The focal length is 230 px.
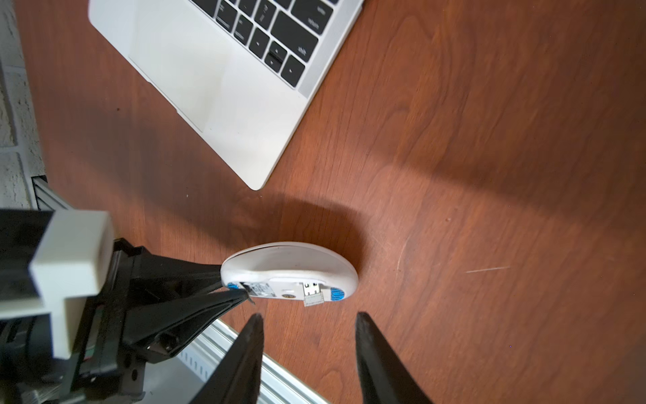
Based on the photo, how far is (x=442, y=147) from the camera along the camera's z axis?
150 mm

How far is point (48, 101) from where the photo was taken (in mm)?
395

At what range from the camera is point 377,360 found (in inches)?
2.55

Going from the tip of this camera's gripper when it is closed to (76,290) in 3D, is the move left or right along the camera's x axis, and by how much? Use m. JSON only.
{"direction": "left", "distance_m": 0.115}

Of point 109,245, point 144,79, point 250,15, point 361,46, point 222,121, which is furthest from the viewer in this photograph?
point 144,79

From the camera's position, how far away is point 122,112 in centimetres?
30.2

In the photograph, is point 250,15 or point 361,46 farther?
point 250,15

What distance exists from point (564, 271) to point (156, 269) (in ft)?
0.902

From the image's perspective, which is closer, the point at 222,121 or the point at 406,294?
the point at 406,294

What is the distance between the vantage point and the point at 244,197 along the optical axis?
0.238 m

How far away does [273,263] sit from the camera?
0.558 feet

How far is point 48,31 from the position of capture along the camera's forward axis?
13.51 inches

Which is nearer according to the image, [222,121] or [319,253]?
[319,253]

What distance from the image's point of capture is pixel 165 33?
0.230m

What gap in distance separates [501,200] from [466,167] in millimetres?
28

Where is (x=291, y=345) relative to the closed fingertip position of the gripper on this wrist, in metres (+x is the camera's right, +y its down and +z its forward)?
(-0.024, 0.104, 0.160)

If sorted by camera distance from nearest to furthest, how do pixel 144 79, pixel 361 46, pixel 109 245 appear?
pixel 109 245 < pixel 361 46 < pixel 144 79

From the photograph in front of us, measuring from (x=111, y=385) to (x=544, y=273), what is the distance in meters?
0.282

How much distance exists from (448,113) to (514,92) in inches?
1.31

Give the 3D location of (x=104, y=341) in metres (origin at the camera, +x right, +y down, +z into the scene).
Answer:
(-0.128, 0.083, 0.139)

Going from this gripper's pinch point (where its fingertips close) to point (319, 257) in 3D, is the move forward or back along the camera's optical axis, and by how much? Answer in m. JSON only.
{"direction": "forward", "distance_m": 0.076}

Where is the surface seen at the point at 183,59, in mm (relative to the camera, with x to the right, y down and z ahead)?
(-130, -130, 227)

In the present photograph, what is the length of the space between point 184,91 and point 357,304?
26.2cm

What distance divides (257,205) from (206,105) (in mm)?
106

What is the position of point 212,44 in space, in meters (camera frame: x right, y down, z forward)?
(-0.091, -0.131, 0.207)

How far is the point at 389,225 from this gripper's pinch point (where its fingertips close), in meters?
0.106

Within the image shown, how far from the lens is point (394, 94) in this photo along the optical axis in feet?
0.512
